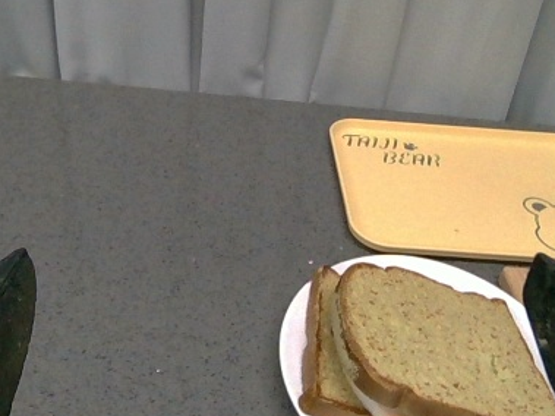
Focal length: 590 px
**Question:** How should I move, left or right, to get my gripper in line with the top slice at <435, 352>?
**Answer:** right

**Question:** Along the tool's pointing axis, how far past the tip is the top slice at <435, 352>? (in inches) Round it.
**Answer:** 6 inches

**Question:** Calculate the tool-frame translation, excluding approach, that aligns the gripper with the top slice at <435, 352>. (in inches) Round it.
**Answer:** right by 5 inches / down by 8 inches

